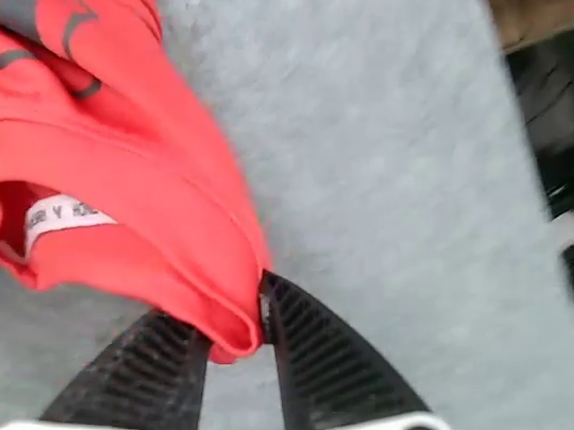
Is the spot at pixel [216, 17] less than 5.3 inches from the camera?
(A) Yes
(B) No
(B) No
Quick one: the spot at pixel [543, 100] nearer the lens than the spot at pixel [424, 344]?
(A) No
(B) Yes
(A) No
How far back from the lens is the spot at pixel [540, 418]?
(A) 7.3 inches
(B) 15.4 inches
(B) 15.4 inches
